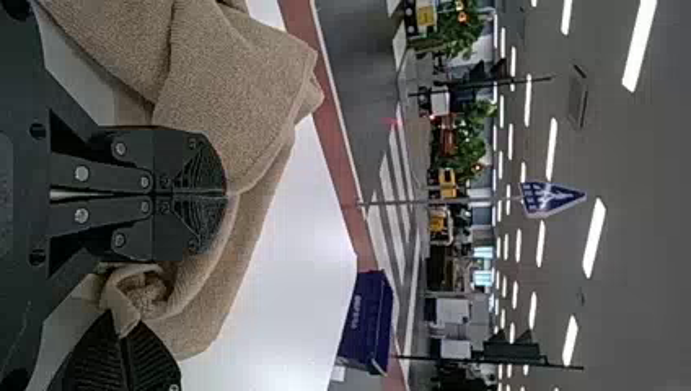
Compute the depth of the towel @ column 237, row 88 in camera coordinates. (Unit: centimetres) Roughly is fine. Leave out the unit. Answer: 23
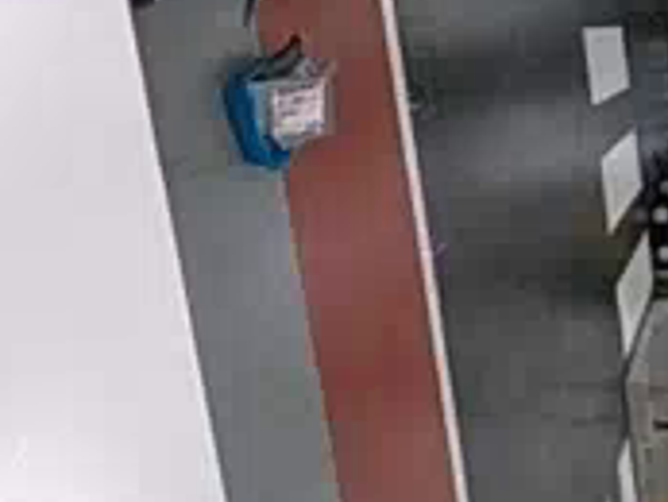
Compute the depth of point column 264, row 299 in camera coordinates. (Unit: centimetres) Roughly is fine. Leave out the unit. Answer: 201
